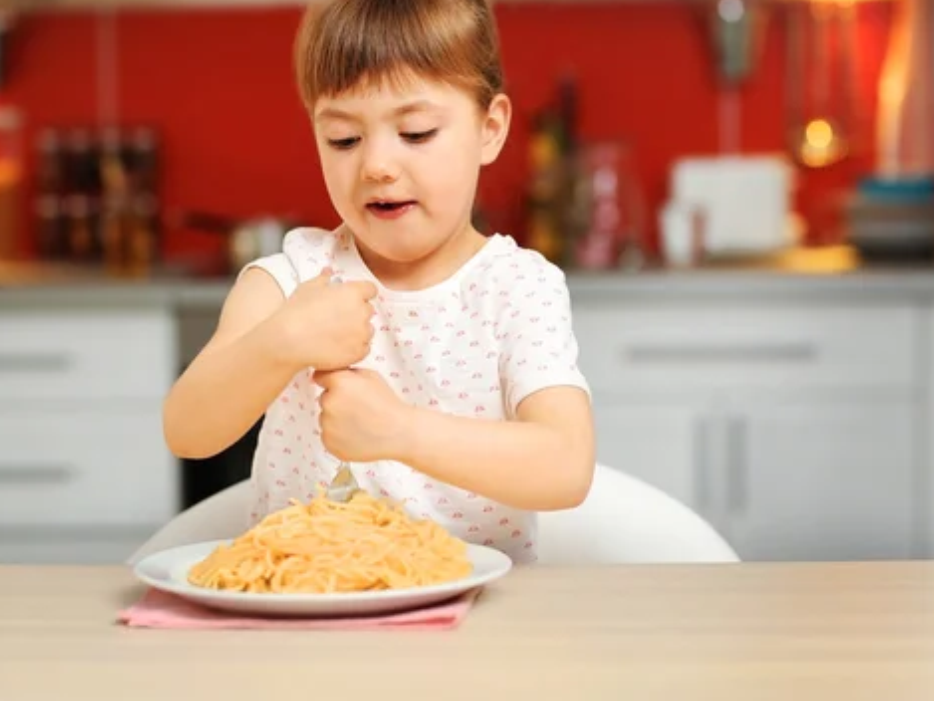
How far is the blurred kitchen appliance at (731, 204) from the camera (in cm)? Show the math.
Opposite edges: (661, 223), (800, 223)
True size ≈ 26.7 cm
Size in the image = 800 - 661 = 139 px
Focal length ≈ 1840 px
Depth = focal length · true size / size in the image = 1840 · 26.7 / 139 = 353.4 cm
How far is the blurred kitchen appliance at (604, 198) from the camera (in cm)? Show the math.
Opposite edges: (605, 141), (609, 269)
True size ≈ 24.8 cm
Size in the image = √((609 - 605)² + (269 - 141)²) = 128 px
Depth = focal length · true size / size in the image = 1840 · 24.8 / 128 = 356.5 cm
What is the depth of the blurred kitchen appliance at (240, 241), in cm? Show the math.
Opposite edges: (183, 212), (297, 223)
True size ≈ 21.4 cm
Size in the image = √((297 - 183)² + (223 - 212)²) = 115 px
Depth = focal length · true size / size in the image = 1840 · 21.4 / 115 = 342.4 cm
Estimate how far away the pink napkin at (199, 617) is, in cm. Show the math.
Opposite edges: (123, 610), (470, 608)
True size ≈ 20.4 cm
Size in the image = √((470 - 123)² + (610 - 608)²) = 347 px
Depth = focal length · true size / size in the image = 1840 · 20.4 / 347 = 108.2 cm
